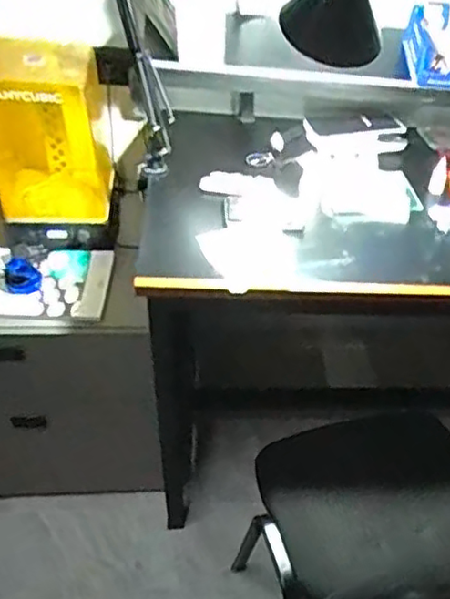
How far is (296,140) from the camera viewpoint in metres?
1.52

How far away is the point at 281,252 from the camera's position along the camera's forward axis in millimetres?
1155

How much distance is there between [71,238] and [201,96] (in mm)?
418

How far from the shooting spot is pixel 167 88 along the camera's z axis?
1.40m

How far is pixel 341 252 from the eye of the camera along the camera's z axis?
3.915 ft

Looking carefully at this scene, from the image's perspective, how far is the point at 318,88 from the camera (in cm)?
145.9

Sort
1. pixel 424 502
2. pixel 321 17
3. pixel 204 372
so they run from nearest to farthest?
pixel 321 17, pixel 424 502, pixel 204 372

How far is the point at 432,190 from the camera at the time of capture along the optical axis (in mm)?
1364

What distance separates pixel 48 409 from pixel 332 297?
763mm

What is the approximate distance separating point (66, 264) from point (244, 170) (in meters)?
0.45

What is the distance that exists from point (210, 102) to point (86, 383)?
68.3 cm

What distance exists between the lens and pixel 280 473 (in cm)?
122.5

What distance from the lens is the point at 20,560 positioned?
5.032 feet

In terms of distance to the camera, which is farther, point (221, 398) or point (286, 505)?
point (221, 398)

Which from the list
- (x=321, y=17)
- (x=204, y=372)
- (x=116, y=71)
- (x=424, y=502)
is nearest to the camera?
(x=321, y=17)

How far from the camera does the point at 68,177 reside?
1.61m

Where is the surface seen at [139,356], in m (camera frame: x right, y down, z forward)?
(-0.184, 0.133, 1.401)

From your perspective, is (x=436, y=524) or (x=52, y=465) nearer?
(x=436, y=524)

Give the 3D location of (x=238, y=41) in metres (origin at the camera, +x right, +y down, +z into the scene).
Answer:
(0.041, -0.547, 1.494)

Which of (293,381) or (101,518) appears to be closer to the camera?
(101,518)

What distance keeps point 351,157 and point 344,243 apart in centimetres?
26.6

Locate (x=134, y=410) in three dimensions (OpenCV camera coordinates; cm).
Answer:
(-21.7, 27.5, 151.7)

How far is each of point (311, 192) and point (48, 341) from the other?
63.3 cm
